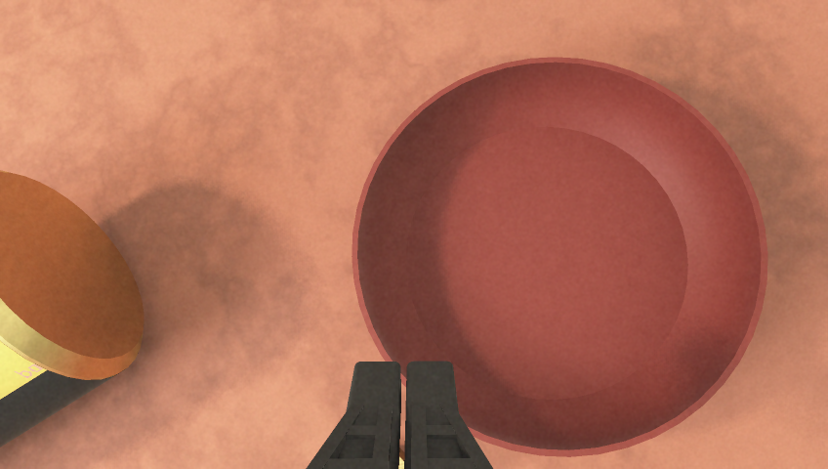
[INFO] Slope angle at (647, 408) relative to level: 66°
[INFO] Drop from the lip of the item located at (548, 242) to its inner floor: 0.9 in
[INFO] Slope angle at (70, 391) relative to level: 86°
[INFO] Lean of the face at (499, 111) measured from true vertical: 38°
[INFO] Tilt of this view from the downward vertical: 14°
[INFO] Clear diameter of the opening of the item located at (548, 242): 4.3 in
